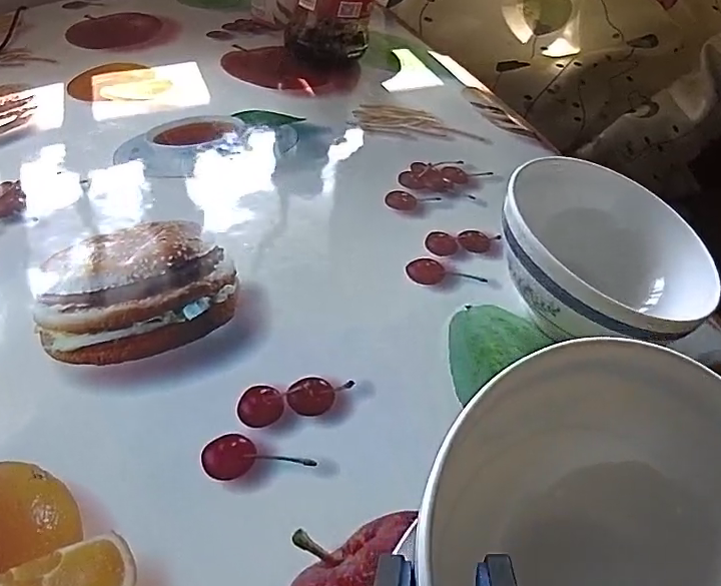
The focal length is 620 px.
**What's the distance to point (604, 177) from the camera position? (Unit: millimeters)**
~303 mm

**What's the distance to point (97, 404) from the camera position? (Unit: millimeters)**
~221 mm

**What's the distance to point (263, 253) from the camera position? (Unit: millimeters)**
~295 mm

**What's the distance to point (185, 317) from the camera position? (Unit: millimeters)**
~259 mm

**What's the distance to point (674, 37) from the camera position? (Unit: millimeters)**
~597 mm

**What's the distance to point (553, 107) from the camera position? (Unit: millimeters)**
~603 mm

